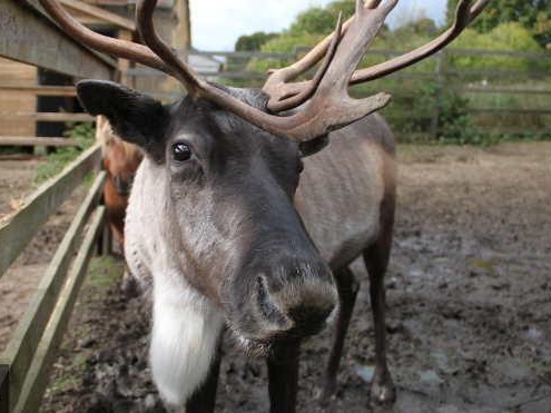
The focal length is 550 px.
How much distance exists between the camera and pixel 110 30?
14.5 meters

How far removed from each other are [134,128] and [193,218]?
0.57 m

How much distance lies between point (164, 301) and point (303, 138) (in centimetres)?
117

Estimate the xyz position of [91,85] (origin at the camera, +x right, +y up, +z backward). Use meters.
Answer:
(-0.73, 0.48, -2.16)

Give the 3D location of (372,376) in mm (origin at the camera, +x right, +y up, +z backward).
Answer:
(655, -1152, -3718)

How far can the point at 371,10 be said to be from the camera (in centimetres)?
211

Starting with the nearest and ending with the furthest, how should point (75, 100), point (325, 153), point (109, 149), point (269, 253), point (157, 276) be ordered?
1. point (269, 253)
2. point (157, 276)
3. point (325, 153)
4. point (109, 149)
5. point (75, 100)

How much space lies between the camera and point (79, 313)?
4347 millimetres

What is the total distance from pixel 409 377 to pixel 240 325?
2.33m

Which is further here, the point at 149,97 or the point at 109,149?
the point at 109,149

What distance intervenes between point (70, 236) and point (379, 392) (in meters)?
2.46

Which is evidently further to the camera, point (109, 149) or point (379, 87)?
point (379, 87)

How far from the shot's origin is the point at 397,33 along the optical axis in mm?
23410

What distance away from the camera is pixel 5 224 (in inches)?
94.1

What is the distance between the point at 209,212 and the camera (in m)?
2.03

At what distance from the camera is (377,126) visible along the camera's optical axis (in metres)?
4.19

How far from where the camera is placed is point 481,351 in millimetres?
3974

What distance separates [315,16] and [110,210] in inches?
1715

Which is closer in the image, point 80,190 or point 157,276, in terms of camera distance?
point 157,276

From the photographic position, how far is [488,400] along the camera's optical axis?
3.40 m

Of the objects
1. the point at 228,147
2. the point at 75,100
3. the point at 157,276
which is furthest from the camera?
the point at 75,100

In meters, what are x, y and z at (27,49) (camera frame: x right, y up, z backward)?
(-1.11, 0.70, -2.41)

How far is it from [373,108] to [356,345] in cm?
284
